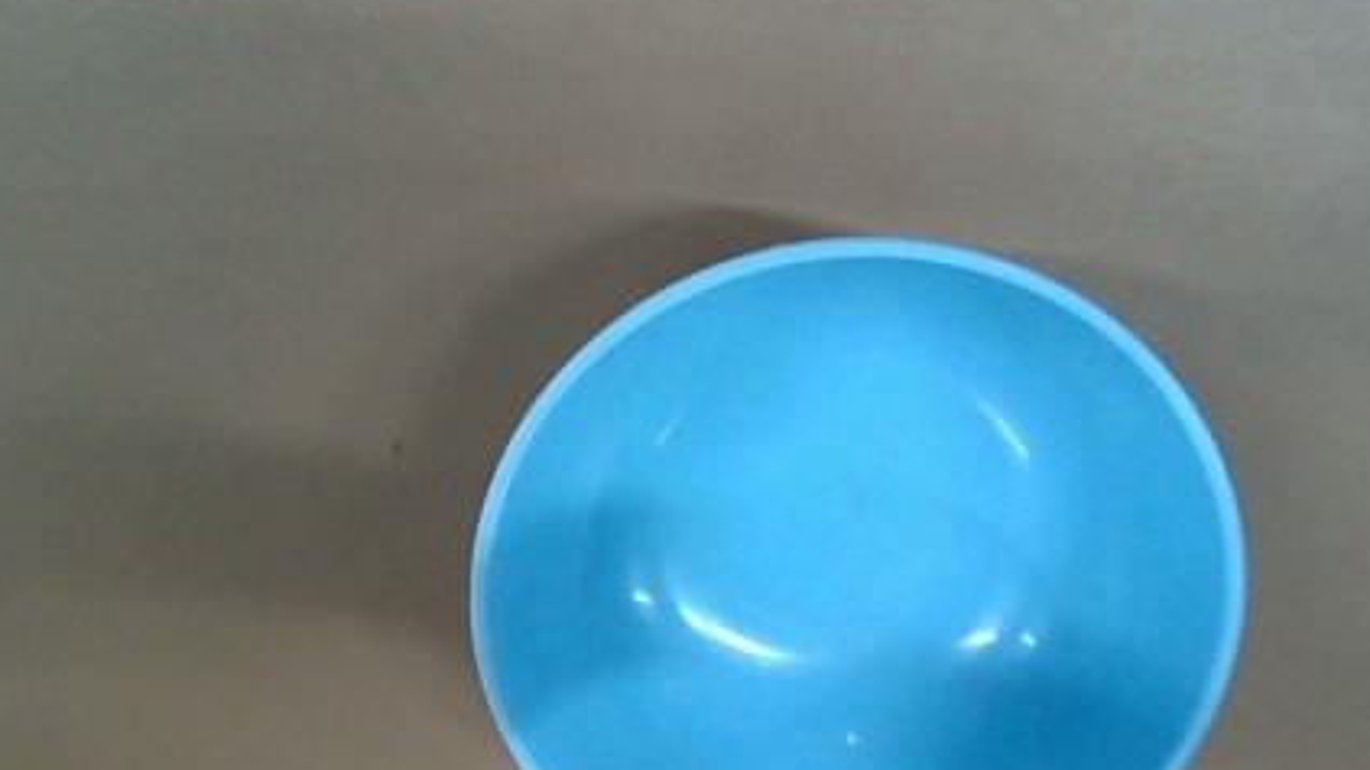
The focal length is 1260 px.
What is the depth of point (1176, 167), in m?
0.24
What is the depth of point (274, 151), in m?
0.25
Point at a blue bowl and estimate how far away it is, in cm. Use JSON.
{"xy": [861, 570], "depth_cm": 27.4}
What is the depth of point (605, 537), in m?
0.26
